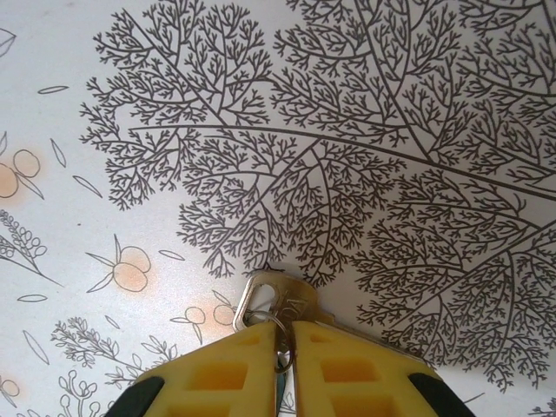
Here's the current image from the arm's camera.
[request] Estimate the true distance between the key near (259,298) and the spot at (442,237). A rough figure will do.
[reply] 51 millimetres
[request] What depth would a depth sensor at the camera report for the key near (259,298)? A rough figure will do.
[reply] 96 millimetres
[request] Is the spot at (195,21) more than 130 millimetres from where the picture was taken? Yes or no?
[reply] No
[request] Can you tell how far the spot at (88,173) is from the camera? A rough figure will do.
[reply] 95 millimetres
